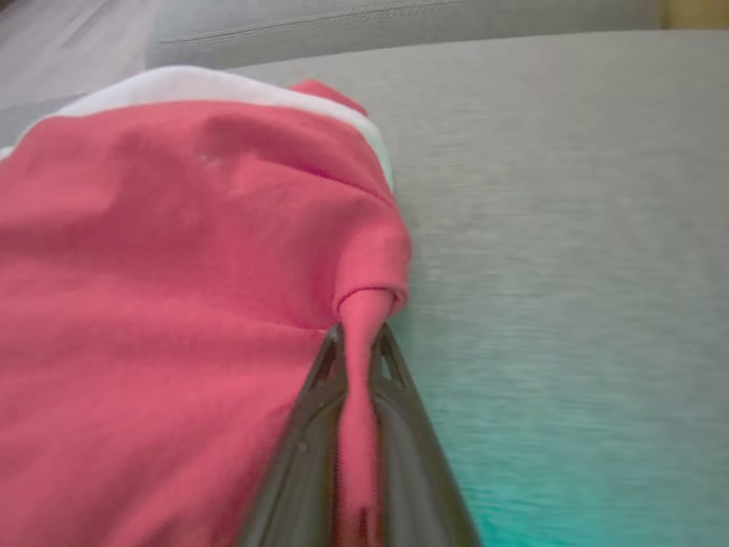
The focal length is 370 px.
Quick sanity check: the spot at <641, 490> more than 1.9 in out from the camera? yes
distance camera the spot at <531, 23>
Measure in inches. approximately 14 in
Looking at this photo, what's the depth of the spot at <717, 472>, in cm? approximately 8 cm
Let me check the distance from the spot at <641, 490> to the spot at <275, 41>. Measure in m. approximately 0.45 m
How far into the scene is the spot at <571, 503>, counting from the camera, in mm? approximately 82 mm
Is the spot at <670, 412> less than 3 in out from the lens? no
